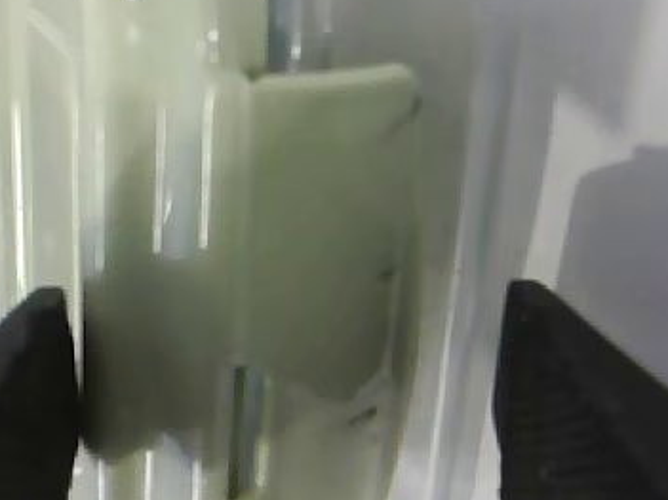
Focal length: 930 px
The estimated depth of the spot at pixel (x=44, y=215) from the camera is 14.3 cm.
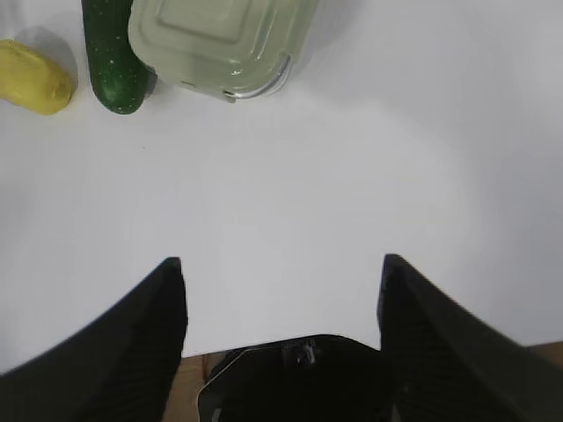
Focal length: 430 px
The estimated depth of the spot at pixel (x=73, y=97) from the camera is 33.8 cm.
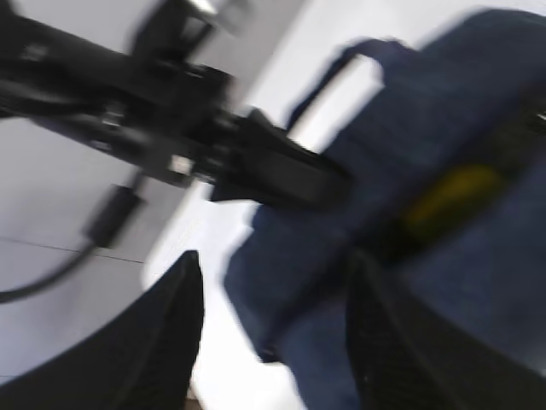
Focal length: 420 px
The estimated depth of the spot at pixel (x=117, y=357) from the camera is 6.9 cm.
